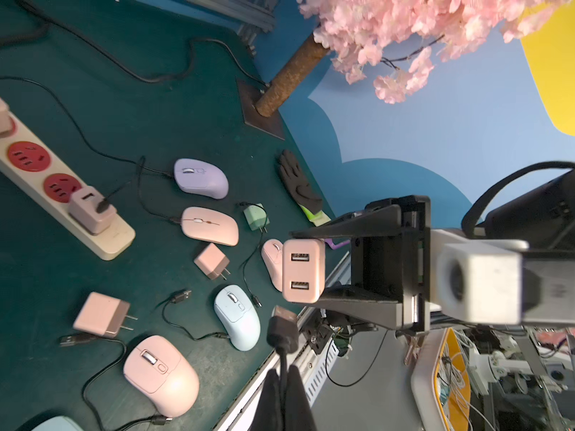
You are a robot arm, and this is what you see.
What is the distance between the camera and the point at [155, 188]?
I'd estimate 39.9 cm.
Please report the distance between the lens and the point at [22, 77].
It's roughly 33.0 cm from the lens.
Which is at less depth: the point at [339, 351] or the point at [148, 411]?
Should be the point at [148, 411].
